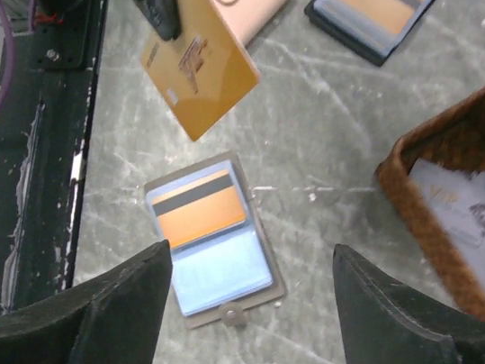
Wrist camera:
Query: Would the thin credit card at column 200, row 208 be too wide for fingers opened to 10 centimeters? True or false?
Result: false
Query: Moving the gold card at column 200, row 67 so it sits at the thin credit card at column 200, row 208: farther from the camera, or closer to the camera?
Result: farther
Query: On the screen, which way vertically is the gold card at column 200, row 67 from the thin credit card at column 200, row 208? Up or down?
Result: up
